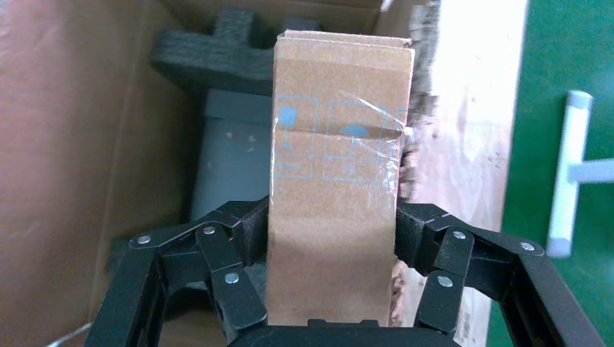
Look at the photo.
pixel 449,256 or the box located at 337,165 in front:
pixel 449,256
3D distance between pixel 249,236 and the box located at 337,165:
4.3 centimetres
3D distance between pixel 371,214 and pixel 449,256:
3.6 centimetres
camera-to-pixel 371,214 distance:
12.6 centimetres
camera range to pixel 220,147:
46.3 centimetres
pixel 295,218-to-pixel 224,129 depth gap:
33.5 centimetres
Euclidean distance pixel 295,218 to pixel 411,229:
4.6 centimetres
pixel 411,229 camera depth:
12.3 centimetres
